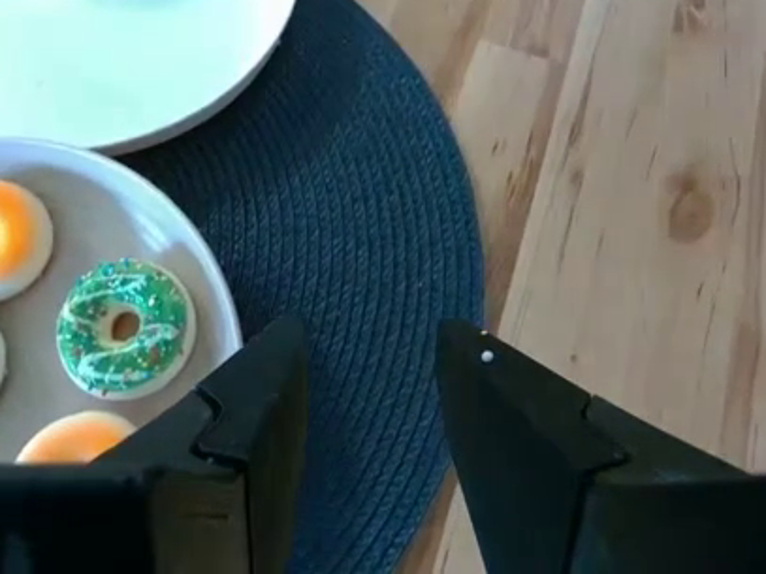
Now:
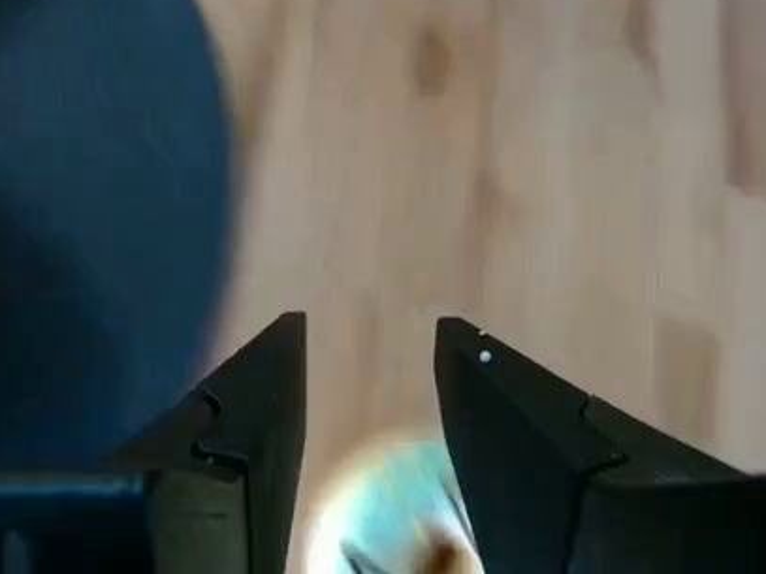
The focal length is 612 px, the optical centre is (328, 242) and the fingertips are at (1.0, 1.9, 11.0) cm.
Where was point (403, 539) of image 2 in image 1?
out of view
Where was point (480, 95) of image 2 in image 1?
[745, 241]
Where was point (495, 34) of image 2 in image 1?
[763, 179]
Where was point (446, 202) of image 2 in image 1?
[702, 353]
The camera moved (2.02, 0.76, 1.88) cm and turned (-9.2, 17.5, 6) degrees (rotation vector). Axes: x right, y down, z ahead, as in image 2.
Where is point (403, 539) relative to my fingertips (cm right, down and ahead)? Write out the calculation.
Match in image 1: out of view, so can't triangulate
Depth by eye ≈ 18.9 cm
Right of the camera = (x − centre x) × depth ÷ focal length = (403 − 328) × 18.9 ÷ 612 = 2.3 cm
Down from the camera = (y − centre y) × depth ÷ focal length = (539 − 242) × 18.9 ÷ 612 = 9.2 cm
Offset = (right, down, depth) − fingertips = (2.3, 9.2, 18.9) − (1.0, 1.9, 11.0) = (1.3, 7.3, 7.9) cm
Between the fingers? no
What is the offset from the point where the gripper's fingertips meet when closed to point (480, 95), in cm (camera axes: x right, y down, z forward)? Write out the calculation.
Match in image 1: (745, 241)
Lens distortion: small, but the shift is too small to rely on once the turn is undone
Depth by eye ≈ 26.9 cm
Right of the camera = (x − centre x) × depth ÷ focal length = (480 − 328) × 26.9 ÷ 612 = 6.7 cm
Down from the camera = (y − centre y) × depth ÷ focal length = (95 − 242) × 26.9 ÷ 612 = -6.5 cm
Offset = (right, down, depth) − fingertips = (6.7, -6.5, 26.9) − (1.0, 1.9, 11.0) = (5.7, -8.4, 15.9) cm
Between the fingers? no
